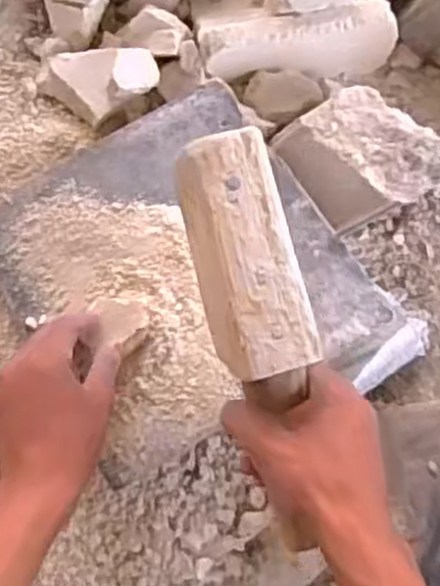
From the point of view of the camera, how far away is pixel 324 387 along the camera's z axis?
511 mm

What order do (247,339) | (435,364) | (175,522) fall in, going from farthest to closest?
(435,364) → (175,522) → (247,339)

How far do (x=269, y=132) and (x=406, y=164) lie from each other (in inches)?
4.75

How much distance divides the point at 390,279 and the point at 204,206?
0.984ft

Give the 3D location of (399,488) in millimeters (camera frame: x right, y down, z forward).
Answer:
(138, 150, 672)

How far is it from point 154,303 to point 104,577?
0.20m

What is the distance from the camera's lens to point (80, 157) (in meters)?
0.64

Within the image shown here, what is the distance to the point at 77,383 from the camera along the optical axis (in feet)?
1.69

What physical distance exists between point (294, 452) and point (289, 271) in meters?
0.10

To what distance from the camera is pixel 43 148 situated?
663 mm

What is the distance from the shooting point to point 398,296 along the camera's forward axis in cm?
70.9

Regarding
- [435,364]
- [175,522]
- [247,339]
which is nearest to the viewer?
[247,339]

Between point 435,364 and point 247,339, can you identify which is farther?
point 435,364

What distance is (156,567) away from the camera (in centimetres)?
62.3

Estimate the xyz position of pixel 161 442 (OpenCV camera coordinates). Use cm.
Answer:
(-4.3, 10.7, 60.1)

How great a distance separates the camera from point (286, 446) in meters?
0.49

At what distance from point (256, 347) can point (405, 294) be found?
284 millimetres

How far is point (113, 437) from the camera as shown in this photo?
59.3 cm

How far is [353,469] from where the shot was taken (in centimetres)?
47.8

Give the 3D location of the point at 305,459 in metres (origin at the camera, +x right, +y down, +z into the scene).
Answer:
(0.048, 0.094, 0.484)

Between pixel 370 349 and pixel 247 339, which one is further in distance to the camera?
pixel 370 349

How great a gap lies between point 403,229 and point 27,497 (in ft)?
1.37
